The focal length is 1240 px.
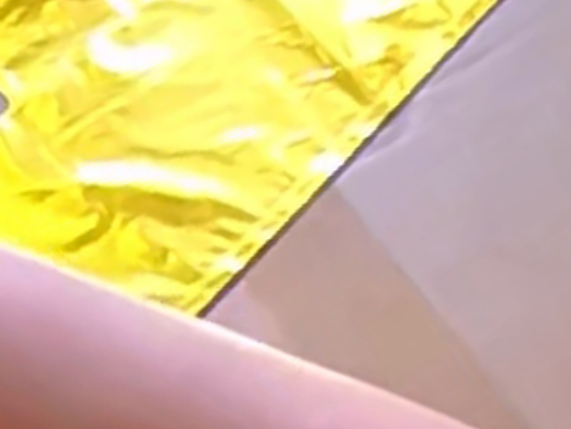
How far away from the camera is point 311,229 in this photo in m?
0.409

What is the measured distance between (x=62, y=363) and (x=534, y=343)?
0.145 m

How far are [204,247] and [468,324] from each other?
0.295 feet

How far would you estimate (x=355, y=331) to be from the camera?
37.9 cm

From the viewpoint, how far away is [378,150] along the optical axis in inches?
16.60

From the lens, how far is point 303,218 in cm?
41.0

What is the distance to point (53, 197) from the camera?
433 mm

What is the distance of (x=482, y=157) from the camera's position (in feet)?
1.349

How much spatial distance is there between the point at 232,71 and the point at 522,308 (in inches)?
5.61

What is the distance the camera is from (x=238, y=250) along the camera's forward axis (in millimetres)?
408

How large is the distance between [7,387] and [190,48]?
207 millimetres

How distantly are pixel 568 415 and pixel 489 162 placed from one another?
0.098 meters

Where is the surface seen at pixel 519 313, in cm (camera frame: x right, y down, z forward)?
(7.0, 3.0, 37.0)

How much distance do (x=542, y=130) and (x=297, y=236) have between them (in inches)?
3.47

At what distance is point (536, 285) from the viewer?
1.227ft

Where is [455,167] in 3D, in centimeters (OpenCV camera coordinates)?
(5.6, -1.5, 41.1)

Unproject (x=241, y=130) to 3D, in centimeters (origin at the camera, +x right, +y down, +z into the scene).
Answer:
(-1.4, -2.8, 43.4)

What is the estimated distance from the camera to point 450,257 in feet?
1.278
